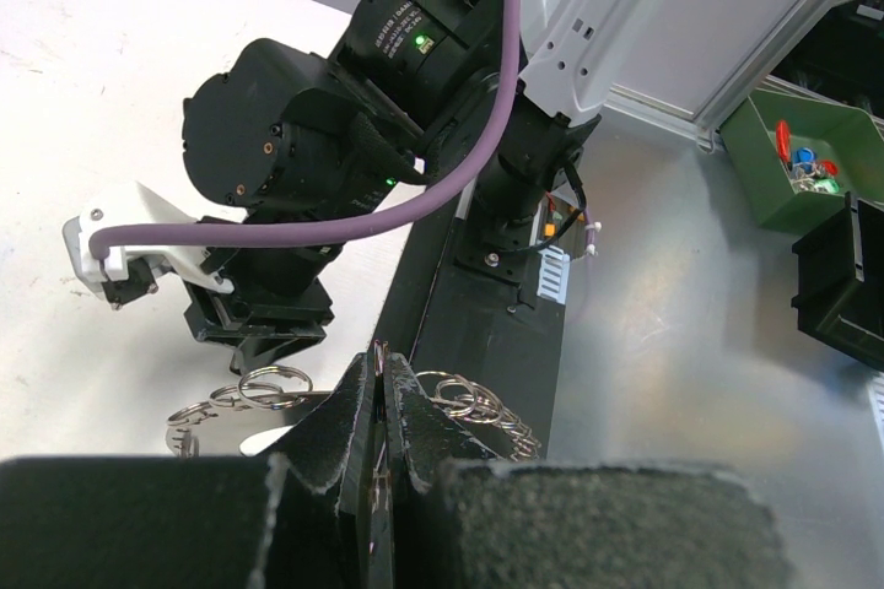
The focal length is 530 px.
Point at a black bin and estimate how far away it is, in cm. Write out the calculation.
Position in the image: (836, 270)
Opposite edges: (847, 195), (847, 354)
Size in pixels = 354 − 195 = 159 px
Real size ≈ 17.3 cm
Depth = focal length × real size / size in pixels = 530 × 17.3 / 159 = 57.7 cm
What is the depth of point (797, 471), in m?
0.473
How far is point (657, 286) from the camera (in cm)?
55.6
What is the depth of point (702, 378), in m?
0.505
